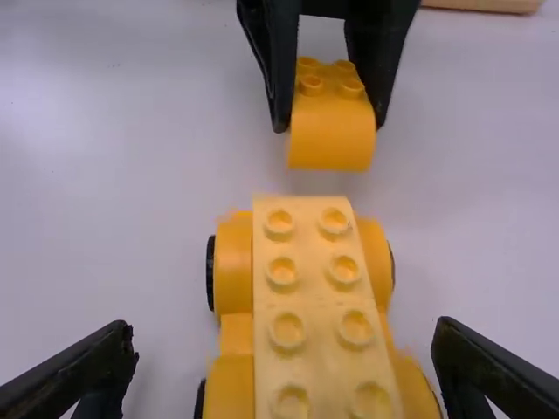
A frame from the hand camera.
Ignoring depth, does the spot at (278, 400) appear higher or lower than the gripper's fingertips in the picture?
In the picture, the spot at (278, 400) appears lower than the gripper's fingertips.

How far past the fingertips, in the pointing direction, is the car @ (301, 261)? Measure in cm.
Ignoring sideways offset, the car @ (301, 261) is ahead of the fingertips along the gripper's axis by 1.0 cm.

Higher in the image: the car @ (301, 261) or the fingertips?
The car @ (301, 261) is higher in the image.

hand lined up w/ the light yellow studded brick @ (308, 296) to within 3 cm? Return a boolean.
True

